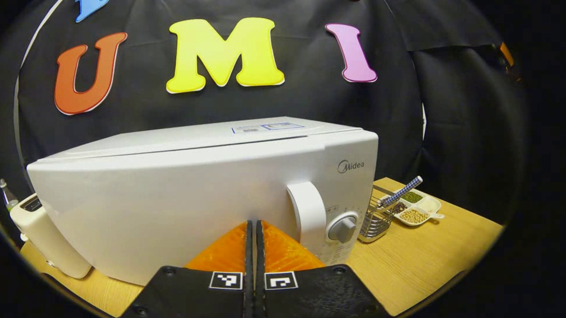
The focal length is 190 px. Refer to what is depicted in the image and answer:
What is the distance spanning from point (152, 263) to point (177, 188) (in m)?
0.111

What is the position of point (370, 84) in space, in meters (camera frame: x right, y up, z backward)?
(0.346, 0.309, -0.609)

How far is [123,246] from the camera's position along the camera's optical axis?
4.29 inches

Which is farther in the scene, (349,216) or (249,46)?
(249,46)

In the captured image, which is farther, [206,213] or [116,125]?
[116,125]

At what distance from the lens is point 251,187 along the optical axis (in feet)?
0.437

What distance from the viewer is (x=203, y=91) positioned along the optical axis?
440 millimetres

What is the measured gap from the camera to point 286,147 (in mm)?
137

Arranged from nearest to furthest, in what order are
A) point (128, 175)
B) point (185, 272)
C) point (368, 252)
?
point (185, 272) → point (128, 175) → point (368, 252)

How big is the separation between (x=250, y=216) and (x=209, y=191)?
0.134 feet

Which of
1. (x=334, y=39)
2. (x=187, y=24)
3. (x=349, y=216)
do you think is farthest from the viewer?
(x=334, y=39)

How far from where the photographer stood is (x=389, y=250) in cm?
26.1

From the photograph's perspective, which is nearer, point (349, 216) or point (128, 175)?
point (128, 175)

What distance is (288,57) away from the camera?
1.650ft

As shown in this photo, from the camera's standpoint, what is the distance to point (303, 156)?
0.141 m

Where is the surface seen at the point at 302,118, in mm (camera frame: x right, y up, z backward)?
(59, 139, -552)

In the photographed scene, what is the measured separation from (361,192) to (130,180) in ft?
0.674

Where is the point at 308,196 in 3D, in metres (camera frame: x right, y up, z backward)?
(0.019, -0.032, -0.136)

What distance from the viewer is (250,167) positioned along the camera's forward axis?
0.129 meters

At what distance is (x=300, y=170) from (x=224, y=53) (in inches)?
19.19

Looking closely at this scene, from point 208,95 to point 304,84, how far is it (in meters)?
0.293

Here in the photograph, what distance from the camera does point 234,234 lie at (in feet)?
0.390

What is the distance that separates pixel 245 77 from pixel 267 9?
0.317 m
